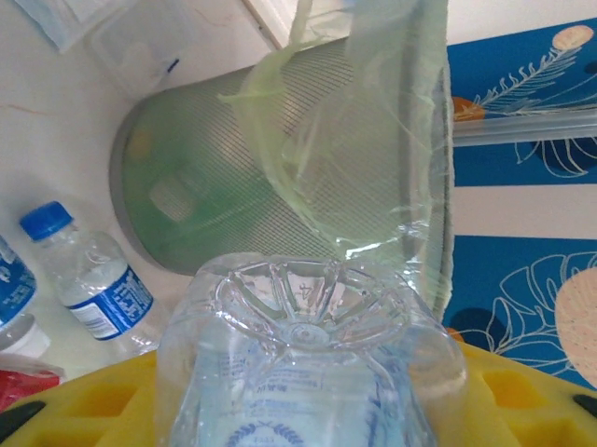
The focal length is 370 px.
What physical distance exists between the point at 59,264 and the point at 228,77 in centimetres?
19.8

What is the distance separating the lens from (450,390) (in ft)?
0.213

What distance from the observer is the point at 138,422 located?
5.8cm

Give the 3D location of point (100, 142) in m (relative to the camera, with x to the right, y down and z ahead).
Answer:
(-0.183, -0.074, 0.335)

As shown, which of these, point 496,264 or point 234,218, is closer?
point 234,218

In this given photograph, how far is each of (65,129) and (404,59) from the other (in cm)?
27.5

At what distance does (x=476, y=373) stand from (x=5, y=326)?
261 mm

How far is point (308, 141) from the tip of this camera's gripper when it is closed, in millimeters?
153

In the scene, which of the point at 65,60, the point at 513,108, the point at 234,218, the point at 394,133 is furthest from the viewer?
the point at 513,108

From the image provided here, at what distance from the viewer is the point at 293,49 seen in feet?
0.894

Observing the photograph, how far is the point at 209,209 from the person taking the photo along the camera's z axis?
289 mm

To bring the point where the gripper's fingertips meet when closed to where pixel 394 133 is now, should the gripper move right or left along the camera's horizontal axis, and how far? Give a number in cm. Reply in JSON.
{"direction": "right", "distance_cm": 5.0}

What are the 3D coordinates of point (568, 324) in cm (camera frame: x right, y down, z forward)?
(49.8, 18.8, 67.0)

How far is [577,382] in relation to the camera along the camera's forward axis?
64.4cm

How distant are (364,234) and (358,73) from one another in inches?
3.53

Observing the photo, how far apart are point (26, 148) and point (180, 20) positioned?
0.232 metres

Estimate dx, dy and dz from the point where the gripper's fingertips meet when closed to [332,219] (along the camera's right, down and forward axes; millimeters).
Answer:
(19, -37, 133)

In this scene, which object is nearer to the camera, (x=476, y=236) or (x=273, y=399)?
(x=273, y=399)

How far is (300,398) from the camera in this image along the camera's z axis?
0.211 ft

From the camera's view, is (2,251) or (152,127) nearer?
(2,251)

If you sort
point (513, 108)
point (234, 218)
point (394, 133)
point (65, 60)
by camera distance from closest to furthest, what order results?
point (394, 133), point (234, 218), point (65, 60), point (513, 108)

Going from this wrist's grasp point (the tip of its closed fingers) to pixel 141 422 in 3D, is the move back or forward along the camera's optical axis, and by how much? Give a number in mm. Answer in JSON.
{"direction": "back", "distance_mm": 36}

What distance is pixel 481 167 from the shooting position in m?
0.804

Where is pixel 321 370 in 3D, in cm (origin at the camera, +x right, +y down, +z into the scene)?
(0.4, 2.8, 6.8)

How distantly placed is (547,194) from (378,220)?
0.701 meters

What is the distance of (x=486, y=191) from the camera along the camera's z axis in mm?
788

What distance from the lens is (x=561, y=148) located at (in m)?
0.744
